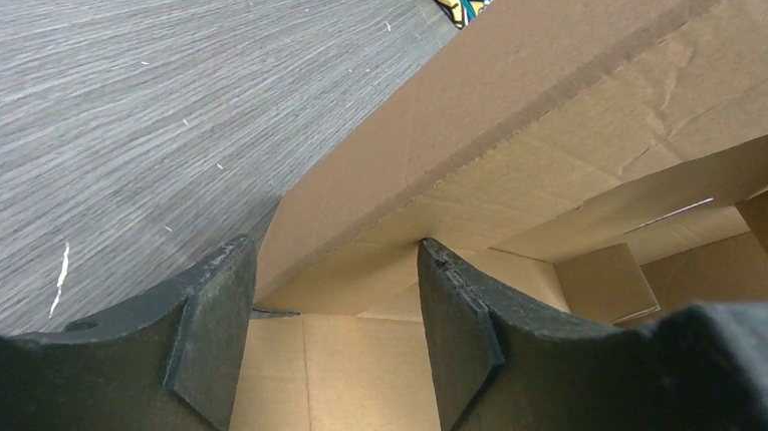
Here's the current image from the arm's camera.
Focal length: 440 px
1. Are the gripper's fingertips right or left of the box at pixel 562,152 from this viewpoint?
left
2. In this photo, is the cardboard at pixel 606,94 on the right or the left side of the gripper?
right
